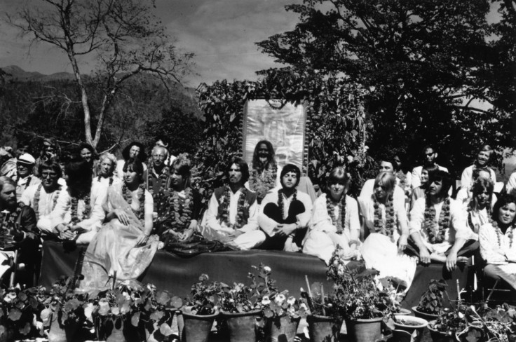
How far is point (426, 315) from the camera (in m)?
3.63
